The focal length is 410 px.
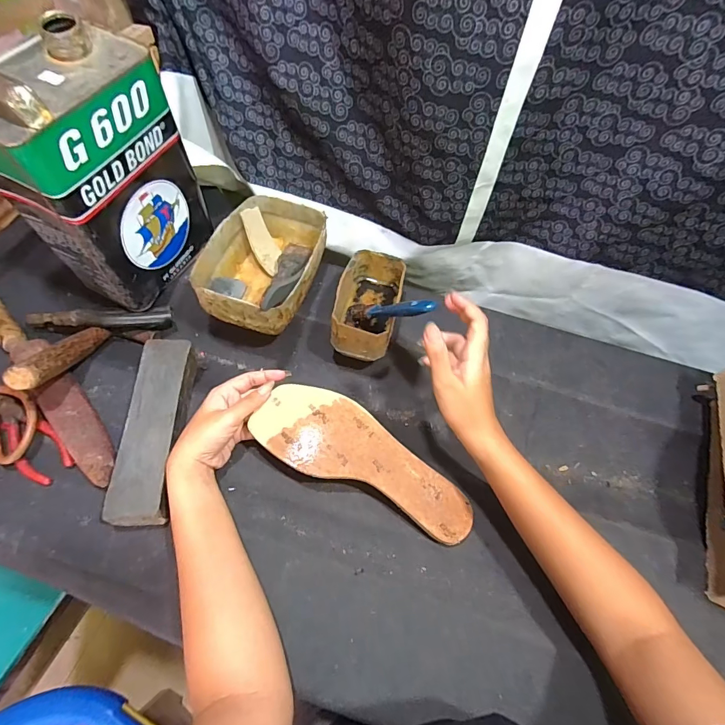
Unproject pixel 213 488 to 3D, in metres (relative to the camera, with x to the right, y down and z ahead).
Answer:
(-0.143, 0.121, 0.392)

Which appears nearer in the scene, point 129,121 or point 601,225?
point 129,121

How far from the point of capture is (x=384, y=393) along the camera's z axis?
0.526 meters

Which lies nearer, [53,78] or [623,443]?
[53,78]

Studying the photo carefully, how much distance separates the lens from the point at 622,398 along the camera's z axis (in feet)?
1.677

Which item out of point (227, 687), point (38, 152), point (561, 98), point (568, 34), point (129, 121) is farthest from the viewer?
point (561, 98)

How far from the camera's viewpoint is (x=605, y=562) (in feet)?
1.065

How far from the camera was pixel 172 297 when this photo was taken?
551mm

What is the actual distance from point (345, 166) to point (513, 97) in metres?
0.255

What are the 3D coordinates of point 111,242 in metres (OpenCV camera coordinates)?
(-0.266, -0.127, 0.433)

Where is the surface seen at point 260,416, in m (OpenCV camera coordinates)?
(-0.105, 0.056, 0.422)

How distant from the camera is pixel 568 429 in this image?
1.656 ft

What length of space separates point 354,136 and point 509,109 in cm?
22.1

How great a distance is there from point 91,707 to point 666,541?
72.9 centimetres

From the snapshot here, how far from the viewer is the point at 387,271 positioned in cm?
53.6

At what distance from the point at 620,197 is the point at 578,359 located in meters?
0.255

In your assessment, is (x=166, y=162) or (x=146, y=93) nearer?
(x=146, y=93)

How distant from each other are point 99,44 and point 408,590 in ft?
1.953

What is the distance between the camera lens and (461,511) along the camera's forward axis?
1.349 feet

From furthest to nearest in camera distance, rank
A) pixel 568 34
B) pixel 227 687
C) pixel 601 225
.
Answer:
1. pixel 601 225
2. pixel 568 34
3. pixel 227 687

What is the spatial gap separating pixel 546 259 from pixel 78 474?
72.2 cm

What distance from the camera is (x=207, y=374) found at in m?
0.525

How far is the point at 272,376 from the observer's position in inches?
17.62
